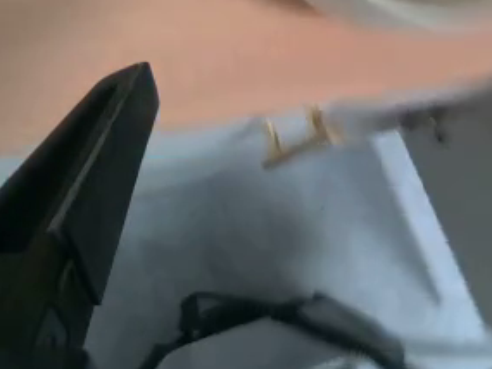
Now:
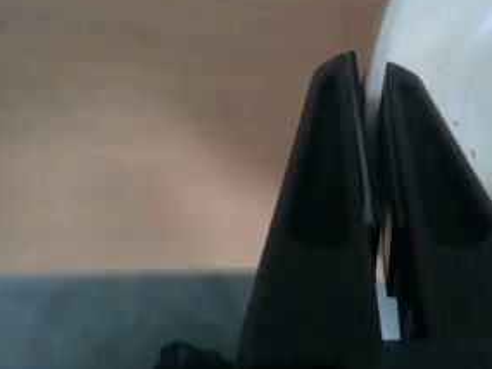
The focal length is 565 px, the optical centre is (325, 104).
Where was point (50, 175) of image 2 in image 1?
[51, 67]
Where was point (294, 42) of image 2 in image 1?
out of view
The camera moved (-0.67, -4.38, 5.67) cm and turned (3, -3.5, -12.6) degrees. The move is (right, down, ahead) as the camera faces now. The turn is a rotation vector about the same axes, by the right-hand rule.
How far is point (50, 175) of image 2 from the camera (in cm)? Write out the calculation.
Same point in image 1: (51, 67)
Lens distortion: small
Corrected for the turn = (51, 67) rotated by (-3, 3.5, 12.6) degrees = (104, 44)
Parallax in y = 44 - 175 = -131 px
Pixels from centre = 44 - 104 = -60 px
Depth = (focal length · move down - pixels from centre · move ahead) / parallax = (565 · (-4.38) - (-60) · 5.67) / (-131) = (-2474.7 - (-340.2)) / (-131) = -2134.5 / (-131) = 16.3 cm
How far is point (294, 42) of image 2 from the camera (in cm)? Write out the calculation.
Same point in image 1: out of view, so can't triangulate
Estimated depth ≈ 20.3 cm
